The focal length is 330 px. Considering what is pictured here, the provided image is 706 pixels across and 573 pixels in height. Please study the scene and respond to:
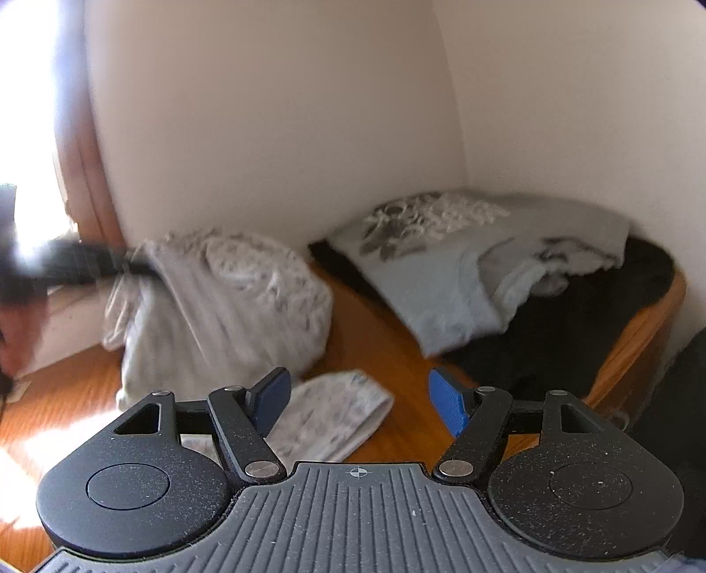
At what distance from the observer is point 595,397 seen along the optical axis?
18.9cm

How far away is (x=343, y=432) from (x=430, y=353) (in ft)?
0.284

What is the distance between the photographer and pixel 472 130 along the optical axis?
53.2cm

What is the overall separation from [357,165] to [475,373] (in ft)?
1.398

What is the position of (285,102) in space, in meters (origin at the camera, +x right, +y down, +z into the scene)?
(-0.123, -0.307, 0.446)

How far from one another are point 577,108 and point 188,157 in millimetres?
569

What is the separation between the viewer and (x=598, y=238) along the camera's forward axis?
0.944ft

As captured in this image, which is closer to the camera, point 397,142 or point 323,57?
point 323,57

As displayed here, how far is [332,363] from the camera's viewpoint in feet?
0.880

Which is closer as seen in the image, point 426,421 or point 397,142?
point 426,421

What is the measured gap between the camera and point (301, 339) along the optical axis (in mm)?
256

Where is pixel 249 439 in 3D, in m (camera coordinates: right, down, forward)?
(-0.025, 0.031, 0.065)

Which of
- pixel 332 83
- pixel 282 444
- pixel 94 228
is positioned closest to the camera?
pixel 282 444

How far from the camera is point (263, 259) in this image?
31.8 centimetres

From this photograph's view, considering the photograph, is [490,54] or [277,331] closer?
[277,331]

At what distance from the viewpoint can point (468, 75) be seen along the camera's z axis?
0.475m

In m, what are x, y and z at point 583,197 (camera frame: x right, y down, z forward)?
(0.313, -0.143, 0.381)

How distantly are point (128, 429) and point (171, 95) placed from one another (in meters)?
0.516

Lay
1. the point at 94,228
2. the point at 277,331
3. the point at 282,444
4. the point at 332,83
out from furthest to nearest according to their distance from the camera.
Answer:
the point at 332,83, the point at 94,228, the point at 277,331, the point at 282,444

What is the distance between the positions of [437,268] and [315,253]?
262 millimetres

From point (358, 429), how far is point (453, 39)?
0.640 m

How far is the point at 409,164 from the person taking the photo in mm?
557

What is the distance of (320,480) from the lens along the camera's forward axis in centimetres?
5.2
